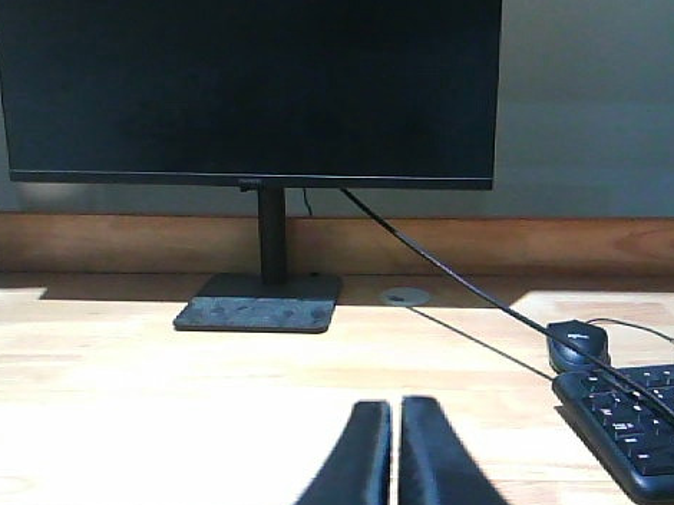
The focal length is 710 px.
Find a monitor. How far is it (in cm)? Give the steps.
Position in the image: (244, 59)
Edge pixels: (6, 142), (495, 142)
Apparent span = 495 - 6 = 489 px
Physical span ≈ 53.5 cm
Distance from the camera = focal length * physical span / apparent span = 710 * 53.5 / 489 = 77.7 cm
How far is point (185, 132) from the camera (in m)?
0.790
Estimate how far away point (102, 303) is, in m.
0.863
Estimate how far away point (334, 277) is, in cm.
94.8
